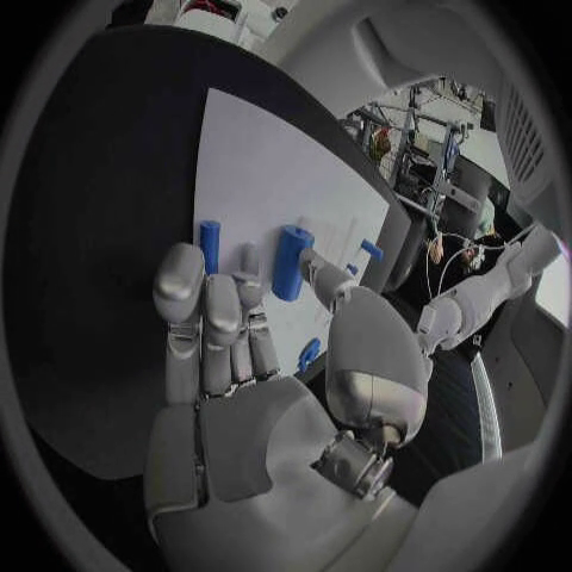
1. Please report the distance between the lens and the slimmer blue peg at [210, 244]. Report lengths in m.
0.098 metres
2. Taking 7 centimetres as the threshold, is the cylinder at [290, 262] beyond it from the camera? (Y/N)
Y
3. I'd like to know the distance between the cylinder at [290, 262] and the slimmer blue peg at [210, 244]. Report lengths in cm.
8.5 centimetres
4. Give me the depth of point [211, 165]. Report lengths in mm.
94 millimetres
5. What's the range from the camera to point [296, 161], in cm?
13.1 centimetres
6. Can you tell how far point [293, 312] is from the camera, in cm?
24.5 centimetres
